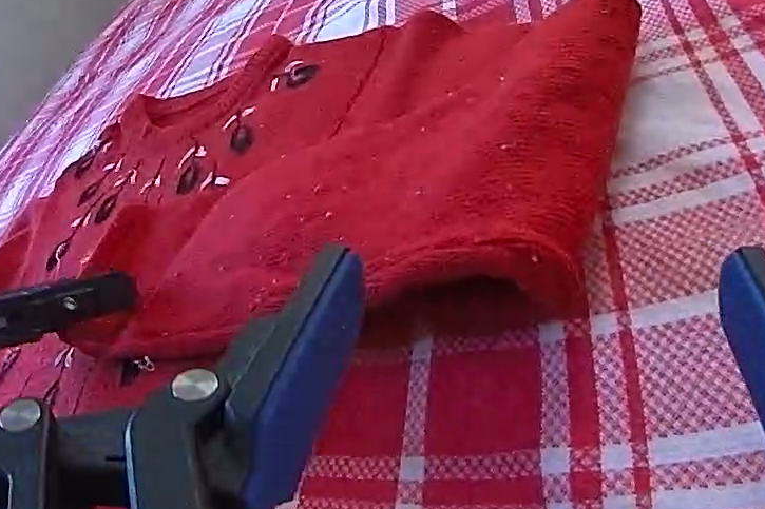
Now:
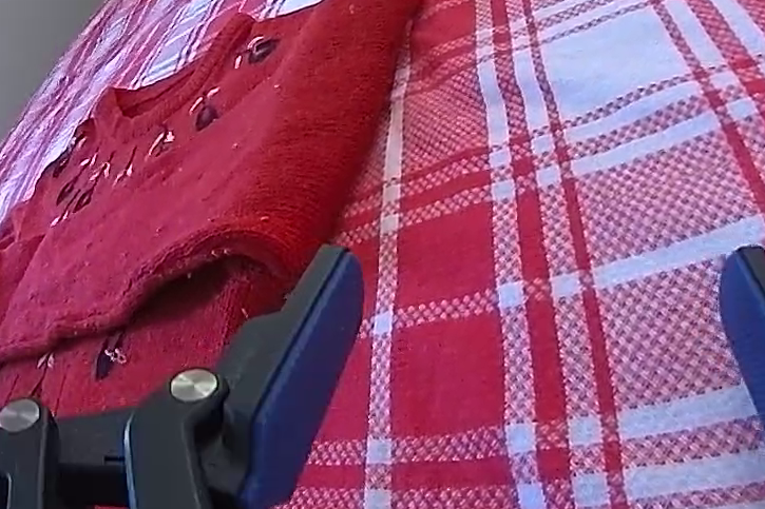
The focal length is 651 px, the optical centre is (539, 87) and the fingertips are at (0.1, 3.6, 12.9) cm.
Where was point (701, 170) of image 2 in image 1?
[735, 226]
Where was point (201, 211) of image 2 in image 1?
[238, 233]
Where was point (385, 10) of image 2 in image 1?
[429, 49]
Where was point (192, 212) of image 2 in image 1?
[228, 233]
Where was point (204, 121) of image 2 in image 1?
[238, 141]
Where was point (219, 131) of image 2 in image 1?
[256, 154]
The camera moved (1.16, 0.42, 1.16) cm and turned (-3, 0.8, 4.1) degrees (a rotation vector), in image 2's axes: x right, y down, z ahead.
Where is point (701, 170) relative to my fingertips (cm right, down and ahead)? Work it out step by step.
In image 1: (735, 226)
Lens distortion: too large to triangulate
Depth ≈ 15.0 cm
Right of the camera = (x − centre x) × depth / focal length = (701 − 539) × 15.0 / 651 = 3.7 cm
Down from the camera = (y − centre y) × depth / focal length = (170 − 87) × 15.0 / 651 = 1.9 cm
From the fingertips = (right, down, depth) − fingertips = (3.7, 1.9, 15.0) − (0.1, 3.6, 12.9) = (3.6, -1.7, 2.1) cm
Between the fingers? no
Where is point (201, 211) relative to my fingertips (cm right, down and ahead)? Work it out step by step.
In image 1: (238, 233)
Lens distortion: too large to triangulate
Depth ≈ 20.6 cm
Right of the camera ≈ -12.0 cm
Down from the camera ≈ 4.4 cm
From the fingertips = (right, down, depth) − fingertips = (-12.0, 4.4, 20.6) − (0.1, 3.6, 12.9) = (-12.1, 0.8, 7.7) cm
Between the fingers? no
